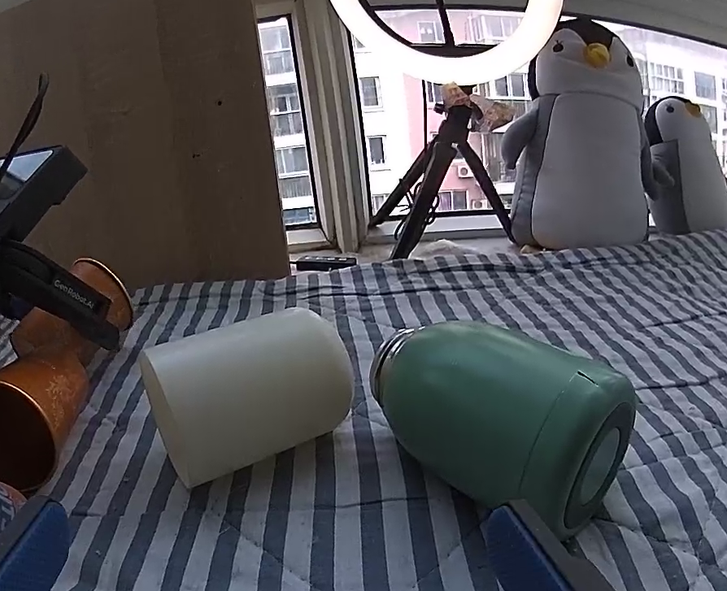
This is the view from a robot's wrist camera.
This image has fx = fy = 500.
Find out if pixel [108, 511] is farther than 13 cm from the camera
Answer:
yes
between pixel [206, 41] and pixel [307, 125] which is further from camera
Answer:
Pixel [307, 125] is farther.
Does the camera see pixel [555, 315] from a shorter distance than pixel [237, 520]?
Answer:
no
